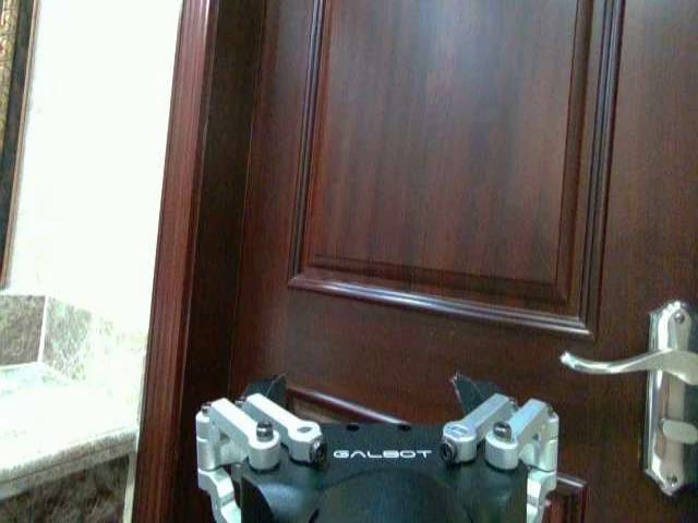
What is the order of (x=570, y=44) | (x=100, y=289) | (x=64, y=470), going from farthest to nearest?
1. (x=100, y=289)
2. (x=64, y=470)
3. (x=570, y=44)

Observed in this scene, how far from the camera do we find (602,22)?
416mm

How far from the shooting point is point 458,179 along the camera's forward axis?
1.596 ft

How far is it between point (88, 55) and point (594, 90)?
0.99 meters

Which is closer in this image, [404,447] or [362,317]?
[404,447]

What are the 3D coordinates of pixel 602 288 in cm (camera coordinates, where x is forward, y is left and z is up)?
(40.1, -28.2, -1.7)

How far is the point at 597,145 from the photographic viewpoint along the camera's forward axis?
0.41 metres

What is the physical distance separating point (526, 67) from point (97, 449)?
740 mm

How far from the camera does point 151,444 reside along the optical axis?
58.3cm

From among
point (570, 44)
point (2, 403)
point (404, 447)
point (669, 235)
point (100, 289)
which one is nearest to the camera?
point (404, 447)

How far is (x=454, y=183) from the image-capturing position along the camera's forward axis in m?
0.49

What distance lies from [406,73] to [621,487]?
1.555 feet

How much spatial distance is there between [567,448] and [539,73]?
0.34m

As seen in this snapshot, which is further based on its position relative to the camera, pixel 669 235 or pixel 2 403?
pixel 2 403

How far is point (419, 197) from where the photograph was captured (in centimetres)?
51.2

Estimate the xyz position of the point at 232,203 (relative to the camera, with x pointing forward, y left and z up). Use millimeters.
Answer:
(639, 219, 88)

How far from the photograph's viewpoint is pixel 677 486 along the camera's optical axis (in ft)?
1.17

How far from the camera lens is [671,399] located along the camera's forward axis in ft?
1.18

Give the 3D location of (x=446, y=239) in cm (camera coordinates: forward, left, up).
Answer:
(48.9, -12.8, 3.0)

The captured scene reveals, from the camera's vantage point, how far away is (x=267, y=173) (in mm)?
647

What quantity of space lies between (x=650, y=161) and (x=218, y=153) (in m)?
0.60

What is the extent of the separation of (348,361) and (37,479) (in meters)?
0.44

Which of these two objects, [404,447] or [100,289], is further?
[100,289]
